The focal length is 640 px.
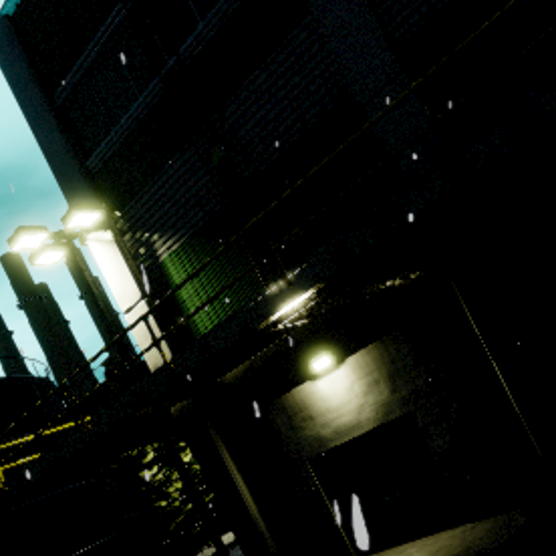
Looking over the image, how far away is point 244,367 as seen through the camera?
46.9ft

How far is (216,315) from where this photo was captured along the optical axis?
1463 centimetres

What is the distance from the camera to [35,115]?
683 inches

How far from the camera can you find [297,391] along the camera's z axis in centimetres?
1342

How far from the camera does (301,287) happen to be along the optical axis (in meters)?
9.24

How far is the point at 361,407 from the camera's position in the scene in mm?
12402

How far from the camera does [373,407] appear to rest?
481 inches

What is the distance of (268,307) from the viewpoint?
9.66 metres
